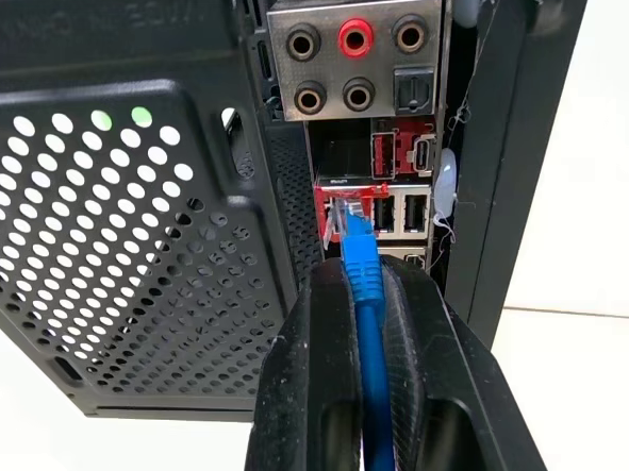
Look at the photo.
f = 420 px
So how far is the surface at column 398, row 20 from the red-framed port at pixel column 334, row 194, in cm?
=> Approx. 5cm.
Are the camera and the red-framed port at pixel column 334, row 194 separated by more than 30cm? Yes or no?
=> No.
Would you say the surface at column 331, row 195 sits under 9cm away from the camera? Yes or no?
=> No.
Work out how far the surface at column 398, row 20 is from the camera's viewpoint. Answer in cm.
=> Approx. 9cm.
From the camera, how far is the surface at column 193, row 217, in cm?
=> Approx. 13cm.
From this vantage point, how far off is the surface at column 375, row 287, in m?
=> Approx. 0.09m.
